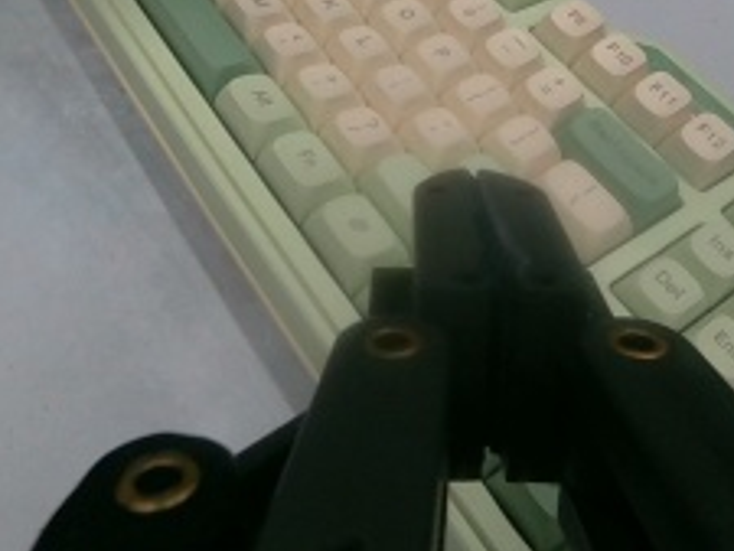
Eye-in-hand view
Turned a quarter turn clockwise, would the green space bar sit above the green key at (598, 138) in the picture?
Answer:
Yes.
If you trim the photo inward from its right edge, which gets cut off first, the green space bar or the green key at (598, 138)?
Answer:
The green key.
If a scanner read this picture from top to bottom, which of the green space bar or the green key at (598, 138) would get scanned first?
Answer:
The green space bar.
If a horizontal line swept down the image from its top edge, which would it touch first, the green space bar or the green key at (598, 138)?
Answer:
The green space bar.
